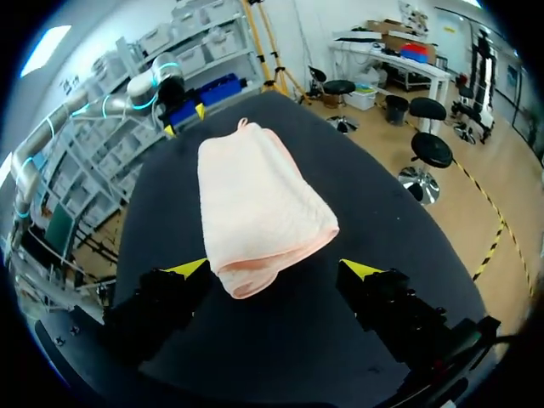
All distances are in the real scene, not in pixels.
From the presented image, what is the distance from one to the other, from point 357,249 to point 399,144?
153.1 centimetres

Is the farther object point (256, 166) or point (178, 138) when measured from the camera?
point (178, 138)

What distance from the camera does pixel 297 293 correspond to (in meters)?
0.22

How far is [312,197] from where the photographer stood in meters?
0.26

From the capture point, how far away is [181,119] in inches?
57.38

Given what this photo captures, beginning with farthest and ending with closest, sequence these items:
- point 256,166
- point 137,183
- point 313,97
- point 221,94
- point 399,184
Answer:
point 313,97
point 221,94
point 137,183
point 256,166
point 399,184

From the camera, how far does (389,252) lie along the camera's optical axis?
0.686ft

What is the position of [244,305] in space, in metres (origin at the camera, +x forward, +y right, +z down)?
(0.227, -0.047, 0.150)

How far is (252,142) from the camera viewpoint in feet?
1.30

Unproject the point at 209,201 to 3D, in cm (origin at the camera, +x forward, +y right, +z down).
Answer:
(32.5, -12.7, -0.3)

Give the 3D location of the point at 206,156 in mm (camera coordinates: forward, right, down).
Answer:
(399, -169, -110)

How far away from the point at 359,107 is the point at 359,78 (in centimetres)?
72.4

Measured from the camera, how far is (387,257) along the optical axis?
8.13 inches

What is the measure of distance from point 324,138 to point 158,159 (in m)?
0.67

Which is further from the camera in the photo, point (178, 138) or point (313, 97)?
point (313, 97)

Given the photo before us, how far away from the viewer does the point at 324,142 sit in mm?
385

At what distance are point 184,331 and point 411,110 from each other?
1349 mm

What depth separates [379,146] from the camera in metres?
1.30

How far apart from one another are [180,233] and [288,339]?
0.998ft

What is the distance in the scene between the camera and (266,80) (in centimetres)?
151.7

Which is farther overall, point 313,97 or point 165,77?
point 313,97

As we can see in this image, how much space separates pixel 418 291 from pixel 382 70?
298.6cm

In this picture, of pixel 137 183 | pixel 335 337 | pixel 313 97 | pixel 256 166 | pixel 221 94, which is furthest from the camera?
pixel 313 97
